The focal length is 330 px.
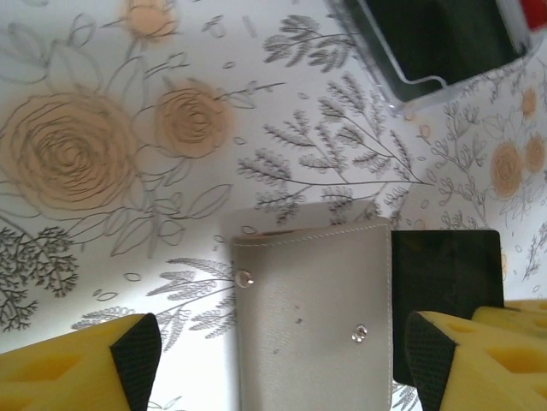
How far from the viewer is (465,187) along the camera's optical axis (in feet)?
0.691

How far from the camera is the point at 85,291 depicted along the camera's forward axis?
113 mm

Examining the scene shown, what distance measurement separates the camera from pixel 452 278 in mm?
156

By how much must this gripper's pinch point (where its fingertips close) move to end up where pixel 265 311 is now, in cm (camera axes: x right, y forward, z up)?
(-0.6, 4.4, -0.9)

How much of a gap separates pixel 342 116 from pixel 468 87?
0.343 feet

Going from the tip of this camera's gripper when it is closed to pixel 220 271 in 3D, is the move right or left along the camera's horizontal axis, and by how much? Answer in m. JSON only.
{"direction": "left", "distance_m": 0.024}

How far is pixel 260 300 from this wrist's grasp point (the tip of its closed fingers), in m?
0.044

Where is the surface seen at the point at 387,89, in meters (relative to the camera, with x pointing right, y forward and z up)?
(0.058, 0.173, 0.061)

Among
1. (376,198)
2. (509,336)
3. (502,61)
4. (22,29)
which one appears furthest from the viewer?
(376,198)

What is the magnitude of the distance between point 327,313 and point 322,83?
0.341 ft

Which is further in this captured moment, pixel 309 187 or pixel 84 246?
pixel 309 187

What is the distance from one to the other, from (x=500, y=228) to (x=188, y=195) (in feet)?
0.721

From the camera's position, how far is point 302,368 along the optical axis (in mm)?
142

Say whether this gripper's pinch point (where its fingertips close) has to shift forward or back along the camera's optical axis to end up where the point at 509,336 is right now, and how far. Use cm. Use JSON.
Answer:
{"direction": "back", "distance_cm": 2.2}

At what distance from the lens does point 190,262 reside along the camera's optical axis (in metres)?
0.129

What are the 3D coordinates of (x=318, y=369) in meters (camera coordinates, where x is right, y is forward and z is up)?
(0.018, 0.145, -0.072)

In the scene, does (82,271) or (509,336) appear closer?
(509,336)

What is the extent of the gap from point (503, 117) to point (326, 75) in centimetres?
15.2

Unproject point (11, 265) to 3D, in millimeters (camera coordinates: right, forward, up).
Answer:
(-82, 102, -19)

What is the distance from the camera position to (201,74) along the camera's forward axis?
12.7cm

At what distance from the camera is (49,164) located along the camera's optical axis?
0.106 m

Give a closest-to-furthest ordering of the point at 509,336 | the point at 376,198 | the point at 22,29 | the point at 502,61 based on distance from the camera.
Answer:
the point at 509,336
the point at 22,29
the point at 502,61
the point at 376,198

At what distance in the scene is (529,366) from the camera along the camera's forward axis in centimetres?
6.7

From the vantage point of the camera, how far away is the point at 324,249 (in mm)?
143

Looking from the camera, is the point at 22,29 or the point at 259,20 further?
the point at 259,20

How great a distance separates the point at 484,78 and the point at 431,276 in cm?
14.2

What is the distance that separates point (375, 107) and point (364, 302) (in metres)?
0.097
